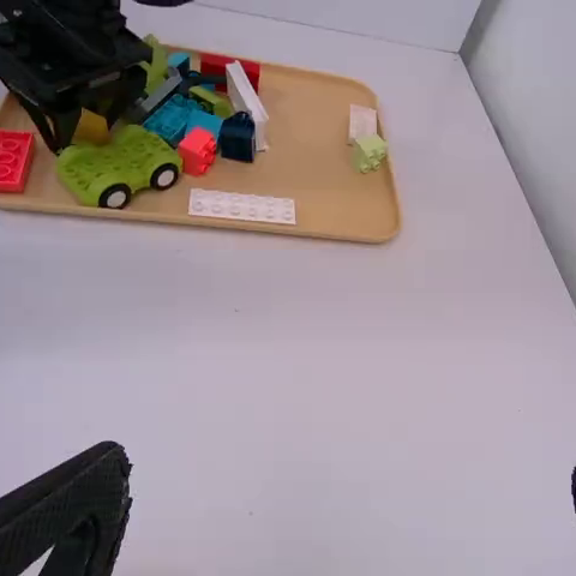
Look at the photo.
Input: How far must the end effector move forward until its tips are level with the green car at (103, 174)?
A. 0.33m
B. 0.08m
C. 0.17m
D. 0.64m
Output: A
